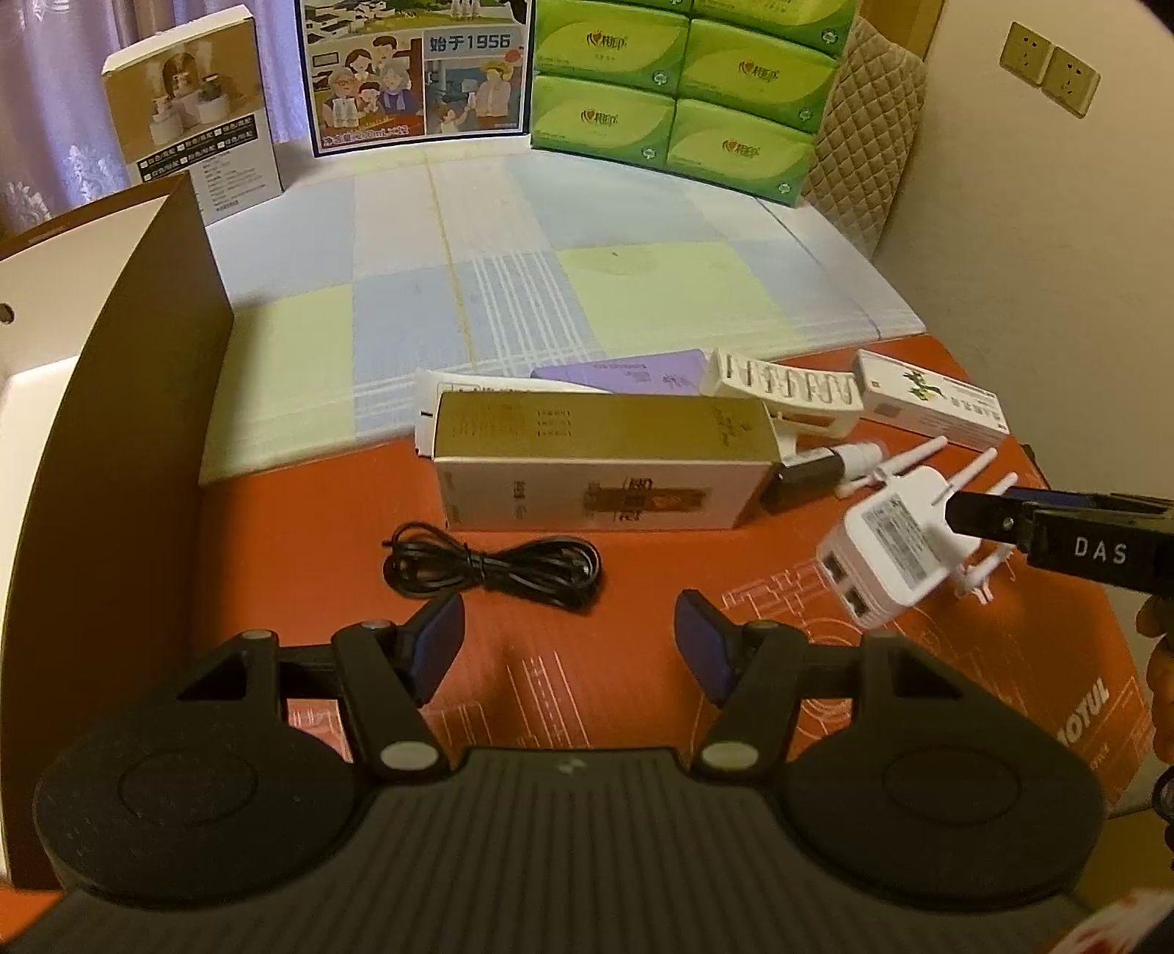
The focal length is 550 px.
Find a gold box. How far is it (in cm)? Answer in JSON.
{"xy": [602, 461], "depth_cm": 21.3}
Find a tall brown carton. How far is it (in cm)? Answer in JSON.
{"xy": [124, 439], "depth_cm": 17.0}
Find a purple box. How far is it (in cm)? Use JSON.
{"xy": [624, 370], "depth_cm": 28.8}
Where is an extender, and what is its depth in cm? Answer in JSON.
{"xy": [888, 551], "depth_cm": 22.5}
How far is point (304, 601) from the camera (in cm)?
22.3
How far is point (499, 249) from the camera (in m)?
0.374
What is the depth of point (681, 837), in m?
0.047
